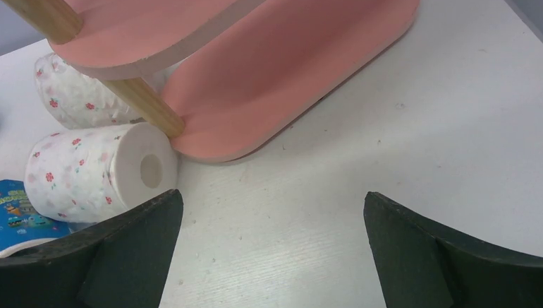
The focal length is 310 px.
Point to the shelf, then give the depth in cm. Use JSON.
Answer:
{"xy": [292, 68], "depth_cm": 38.2}

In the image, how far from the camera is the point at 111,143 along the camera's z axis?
29.7 centimetres

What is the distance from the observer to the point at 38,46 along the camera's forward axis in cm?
58.4

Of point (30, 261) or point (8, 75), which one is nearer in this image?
point (30, 261)

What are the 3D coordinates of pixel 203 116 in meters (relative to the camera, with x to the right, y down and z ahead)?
(-0.084, -0.046, 0.384)

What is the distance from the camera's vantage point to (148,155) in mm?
335

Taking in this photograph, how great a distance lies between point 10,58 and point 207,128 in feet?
1.610

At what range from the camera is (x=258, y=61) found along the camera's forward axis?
400 millimetres

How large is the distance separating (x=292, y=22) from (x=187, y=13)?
0.230 meters

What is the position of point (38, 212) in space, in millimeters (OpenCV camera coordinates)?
(-250, 63, 330)

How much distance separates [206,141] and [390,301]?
29.2cm

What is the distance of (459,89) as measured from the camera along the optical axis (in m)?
0.347

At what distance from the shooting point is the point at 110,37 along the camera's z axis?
0.225 meters

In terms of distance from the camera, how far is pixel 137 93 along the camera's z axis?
11.98 inches

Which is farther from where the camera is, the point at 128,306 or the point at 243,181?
the point at 243,181

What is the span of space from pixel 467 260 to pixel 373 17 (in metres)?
0.382

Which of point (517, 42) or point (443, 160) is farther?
point (517, 42)

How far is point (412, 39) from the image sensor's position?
391 mm
